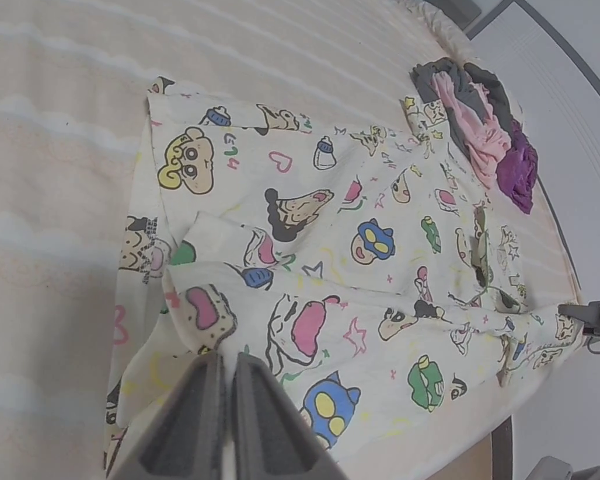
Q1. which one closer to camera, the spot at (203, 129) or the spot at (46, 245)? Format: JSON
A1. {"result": "spot at (46, 245)"}

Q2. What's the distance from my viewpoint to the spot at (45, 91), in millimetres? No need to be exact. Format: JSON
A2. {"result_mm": 138}

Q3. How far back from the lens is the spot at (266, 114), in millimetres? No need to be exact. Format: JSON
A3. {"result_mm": 241}

